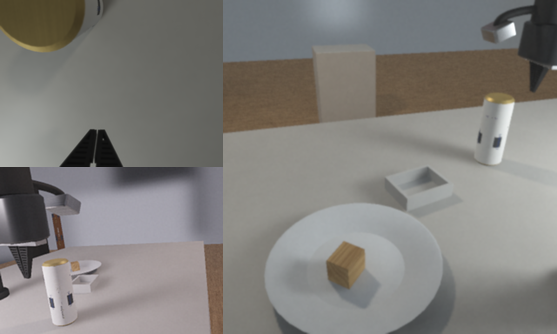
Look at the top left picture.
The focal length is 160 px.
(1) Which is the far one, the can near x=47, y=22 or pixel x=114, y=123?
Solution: pixel x=114, y=123
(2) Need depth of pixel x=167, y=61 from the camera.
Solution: about 0.231 m
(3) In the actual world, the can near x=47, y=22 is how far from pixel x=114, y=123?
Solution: about 0.221 m
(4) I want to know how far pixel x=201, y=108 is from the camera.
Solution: about 0.262 m
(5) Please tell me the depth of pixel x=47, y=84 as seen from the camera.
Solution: about 0.252 m
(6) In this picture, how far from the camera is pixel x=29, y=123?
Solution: about 0.285 m
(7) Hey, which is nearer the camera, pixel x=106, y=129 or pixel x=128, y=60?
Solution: pixel x=128, y=60
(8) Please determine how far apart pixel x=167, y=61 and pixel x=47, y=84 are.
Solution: about 0.183 m
